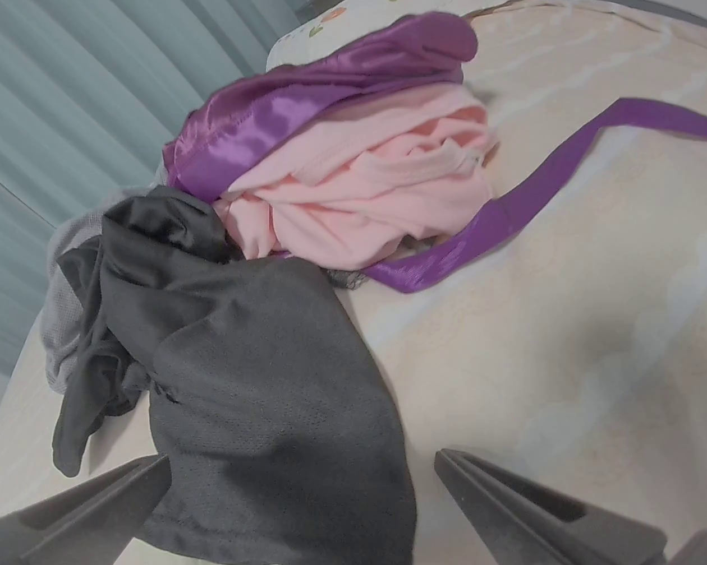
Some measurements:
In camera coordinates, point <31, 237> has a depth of 37 inches.
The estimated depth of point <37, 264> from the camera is 40 inches.
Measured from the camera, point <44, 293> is 44 inches away.
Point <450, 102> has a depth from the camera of 6 inches.
